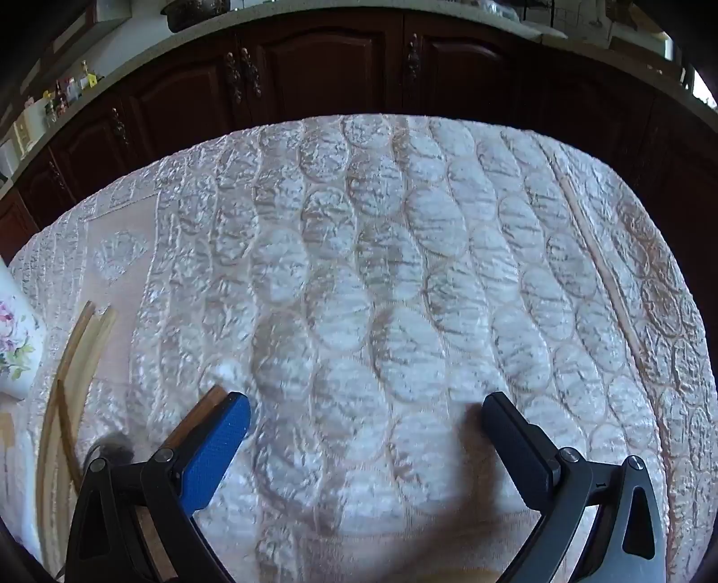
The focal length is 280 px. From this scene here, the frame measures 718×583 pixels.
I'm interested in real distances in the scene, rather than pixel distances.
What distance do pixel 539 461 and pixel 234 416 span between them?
10.1 cm

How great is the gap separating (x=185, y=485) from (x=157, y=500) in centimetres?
1.1

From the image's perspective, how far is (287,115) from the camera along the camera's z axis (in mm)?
449

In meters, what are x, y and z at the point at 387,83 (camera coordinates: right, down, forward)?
(0.050, -0.471, 0.405)

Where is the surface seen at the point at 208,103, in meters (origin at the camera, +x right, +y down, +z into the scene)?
(-0.319, -0.446, 0.377)

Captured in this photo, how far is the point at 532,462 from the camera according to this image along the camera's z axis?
0.06 m

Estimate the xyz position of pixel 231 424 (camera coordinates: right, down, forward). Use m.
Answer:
(-0.046, 0.038, 0.085)

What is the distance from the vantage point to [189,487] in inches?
2.15

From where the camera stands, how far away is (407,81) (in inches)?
15.87

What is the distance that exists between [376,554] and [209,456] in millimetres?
71

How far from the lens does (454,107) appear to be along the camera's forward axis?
0.45 meters

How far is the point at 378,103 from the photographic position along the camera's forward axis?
0.45 metres

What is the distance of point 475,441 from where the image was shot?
0.316 ft

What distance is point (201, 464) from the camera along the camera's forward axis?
0.06 metres

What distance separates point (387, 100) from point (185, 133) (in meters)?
0.45

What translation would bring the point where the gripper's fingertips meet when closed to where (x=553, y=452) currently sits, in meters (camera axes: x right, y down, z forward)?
(0.055, 0.003, -0.070)

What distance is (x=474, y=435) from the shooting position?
0.318 feet

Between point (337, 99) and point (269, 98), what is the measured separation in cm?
14.1

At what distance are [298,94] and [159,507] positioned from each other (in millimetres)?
623
